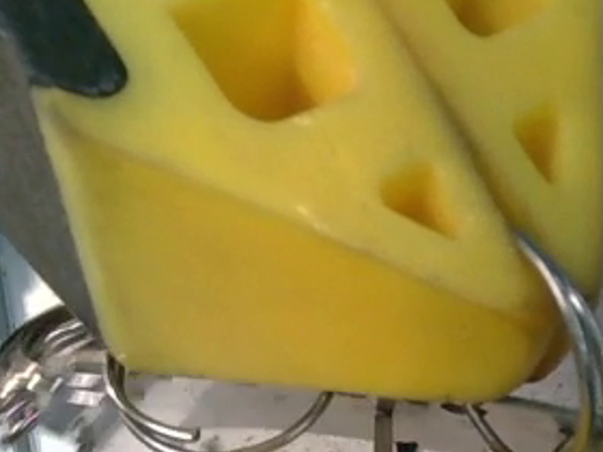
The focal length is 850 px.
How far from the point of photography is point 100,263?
6.6cm

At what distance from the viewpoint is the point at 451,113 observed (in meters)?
0.062

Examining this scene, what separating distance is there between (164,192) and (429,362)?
24 millimetres

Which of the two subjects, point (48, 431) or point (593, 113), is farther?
point (48, 431)

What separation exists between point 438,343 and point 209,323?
0.019 meters

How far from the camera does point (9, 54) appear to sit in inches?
2.19

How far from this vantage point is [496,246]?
0.193ft

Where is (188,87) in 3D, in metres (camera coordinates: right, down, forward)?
(-0.007, -0.009, 0.057)

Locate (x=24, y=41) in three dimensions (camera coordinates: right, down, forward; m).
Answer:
(-0.017, -0.011, 0.055)

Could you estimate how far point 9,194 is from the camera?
0.266ft

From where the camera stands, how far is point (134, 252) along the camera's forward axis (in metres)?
0.063

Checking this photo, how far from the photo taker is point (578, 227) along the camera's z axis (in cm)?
6.2

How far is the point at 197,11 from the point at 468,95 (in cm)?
2.0

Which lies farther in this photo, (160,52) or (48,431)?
(48,431)

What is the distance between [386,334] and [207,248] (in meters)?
0.015

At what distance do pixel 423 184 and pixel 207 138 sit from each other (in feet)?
0.051

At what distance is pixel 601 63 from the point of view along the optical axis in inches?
2.67

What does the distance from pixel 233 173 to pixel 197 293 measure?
14 millimetres

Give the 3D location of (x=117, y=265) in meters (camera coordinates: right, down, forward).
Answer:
(-0.014, 0.003, 0.065)

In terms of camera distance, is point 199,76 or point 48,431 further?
point 48,431

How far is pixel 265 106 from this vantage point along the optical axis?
67 millimetres
